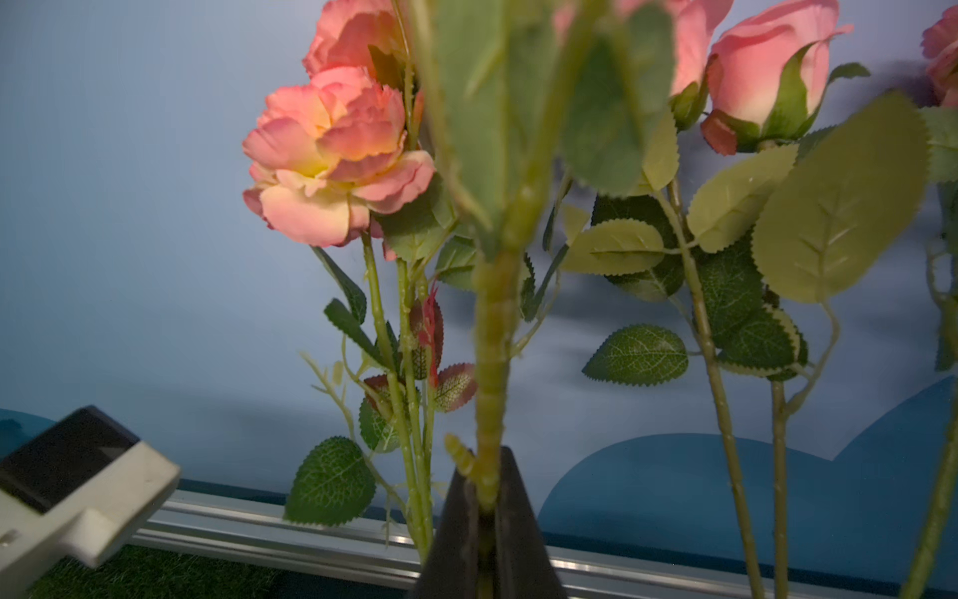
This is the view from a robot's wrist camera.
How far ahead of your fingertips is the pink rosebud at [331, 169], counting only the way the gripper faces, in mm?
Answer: 58
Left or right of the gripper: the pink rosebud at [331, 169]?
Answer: left
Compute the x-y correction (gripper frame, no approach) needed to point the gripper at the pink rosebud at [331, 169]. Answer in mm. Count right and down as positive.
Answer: [-52, -70]
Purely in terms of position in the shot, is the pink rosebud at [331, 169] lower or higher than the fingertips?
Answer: higher
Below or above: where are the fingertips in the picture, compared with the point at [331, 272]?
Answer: below
